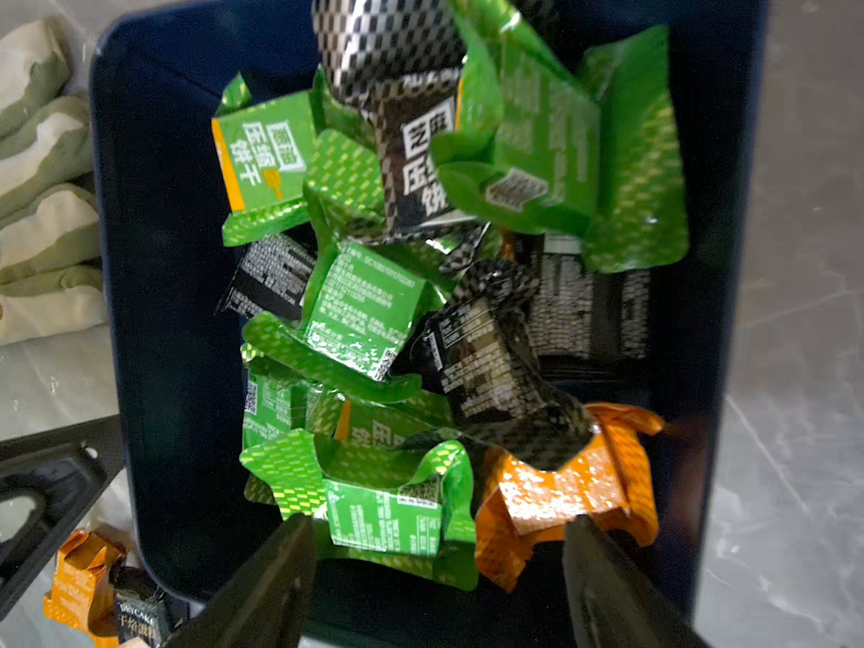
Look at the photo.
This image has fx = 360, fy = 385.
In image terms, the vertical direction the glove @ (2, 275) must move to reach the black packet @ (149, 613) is down.
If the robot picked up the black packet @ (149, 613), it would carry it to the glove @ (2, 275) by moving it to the left in the frame.
